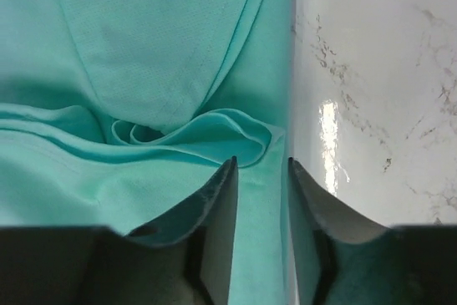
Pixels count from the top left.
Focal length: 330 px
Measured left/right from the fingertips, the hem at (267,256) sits 0.3 cm to the right.
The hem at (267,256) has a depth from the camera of 20.0 cm.
